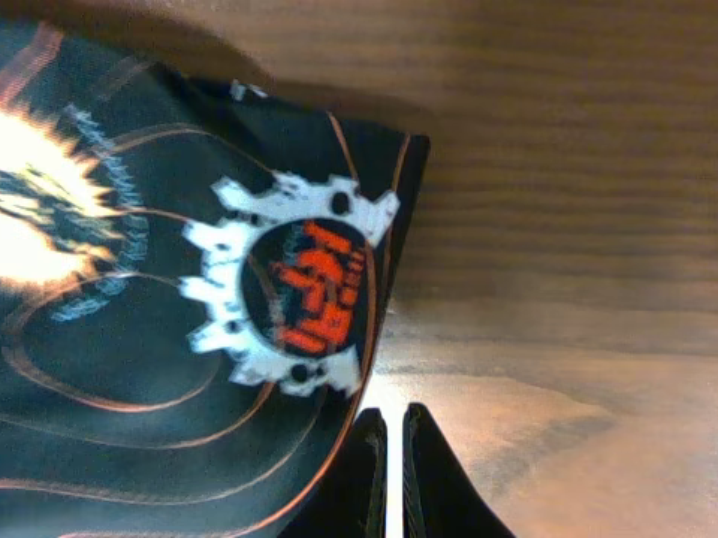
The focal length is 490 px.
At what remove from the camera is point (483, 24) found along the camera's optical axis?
4.21 inches

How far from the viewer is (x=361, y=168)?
106mm

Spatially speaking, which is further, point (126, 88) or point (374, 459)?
point (126, 88)

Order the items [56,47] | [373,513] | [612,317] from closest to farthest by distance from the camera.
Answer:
1. [373,513]
2. [56,47]
3. [612,317]

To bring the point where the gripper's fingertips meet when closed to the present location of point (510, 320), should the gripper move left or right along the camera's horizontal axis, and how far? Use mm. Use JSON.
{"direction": "right", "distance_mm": 33}

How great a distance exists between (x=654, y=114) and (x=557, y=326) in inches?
2.26

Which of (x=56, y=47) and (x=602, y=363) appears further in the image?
(x=602, y=363)

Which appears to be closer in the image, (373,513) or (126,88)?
(373,513)

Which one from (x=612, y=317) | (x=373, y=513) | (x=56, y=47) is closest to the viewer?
(x=373, y=513)

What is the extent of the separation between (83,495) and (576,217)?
133 millimetres

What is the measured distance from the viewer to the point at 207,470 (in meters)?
0.113

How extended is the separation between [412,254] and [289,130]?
0.132 feet

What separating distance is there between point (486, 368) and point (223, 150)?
8.3 centimetres

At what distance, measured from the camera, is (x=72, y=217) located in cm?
10.9

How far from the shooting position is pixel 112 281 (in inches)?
4.39

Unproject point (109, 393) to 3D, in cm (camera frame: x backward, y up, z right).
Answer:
(-11.4, -2.8, -5.6)

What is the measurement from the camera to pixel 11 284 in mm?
113

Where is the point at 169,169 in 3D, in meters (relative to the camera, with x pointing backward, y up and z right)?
(-0.105, 0.021, -0.040)

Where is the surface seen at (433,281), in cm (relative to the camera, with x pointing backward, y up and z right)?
(-11.9, -0.3, 1.8)

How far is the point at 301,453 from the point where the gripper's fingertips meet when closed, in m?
0.027

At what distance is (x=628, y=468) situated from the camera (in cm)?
13.3

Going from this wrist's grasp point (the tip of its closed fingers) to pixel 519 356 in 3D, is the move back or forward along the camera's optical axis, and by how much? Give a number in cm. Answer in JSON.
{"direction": "forward", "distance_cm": 2.9}

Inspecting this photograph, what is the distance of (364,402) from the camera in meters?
0.126

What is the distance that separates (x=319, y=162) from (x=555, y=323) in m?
0.072

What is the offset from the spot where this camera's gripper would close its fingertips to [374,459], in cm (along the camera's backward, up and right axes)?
(2.3, 0.6, -0.4)

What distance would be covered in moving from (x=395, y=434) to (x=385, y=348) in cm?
2.4

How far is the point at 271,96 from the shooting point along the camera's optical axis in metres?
0.107
